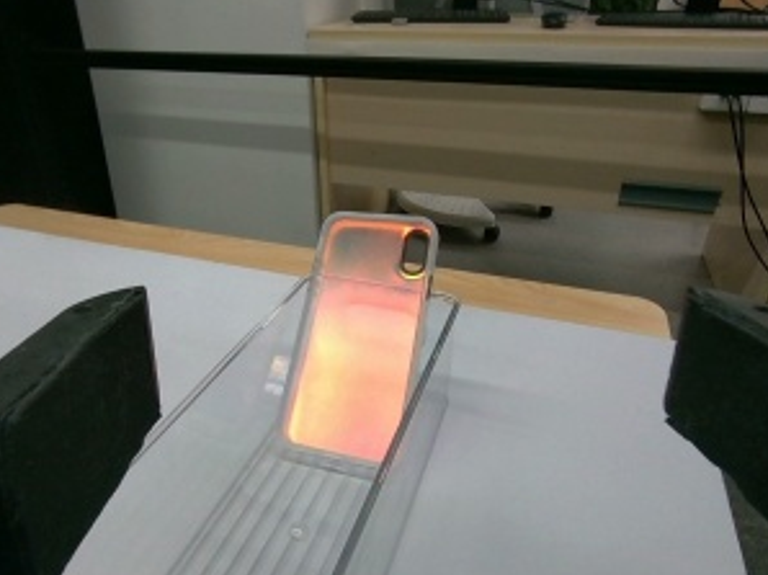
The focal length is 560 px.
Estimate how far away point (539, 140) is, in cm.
138.1
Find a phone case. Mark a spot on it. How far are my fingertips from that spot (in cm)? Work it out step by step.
Where the fingertips would meet: at (403, 305), depth ~ 11.2 cm
Phone case: at (351, 382), depth ~ 32.0 cm
Ahead = object depth - fingertip depth = 32.0 - 11.2 = 20.8 cm
Right of the fingertips ~ -1.3 cm
Down from the fingertips ~ 5.7 cm
Distance = sqrt(ahead**2 + right**2 + down**2) = sqrt(20.8**2 + (-1.3)**2 + 5.7**2) = 21.6 cm
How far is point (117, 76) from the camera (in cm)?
171.5
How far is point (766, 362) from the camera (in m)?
0.073
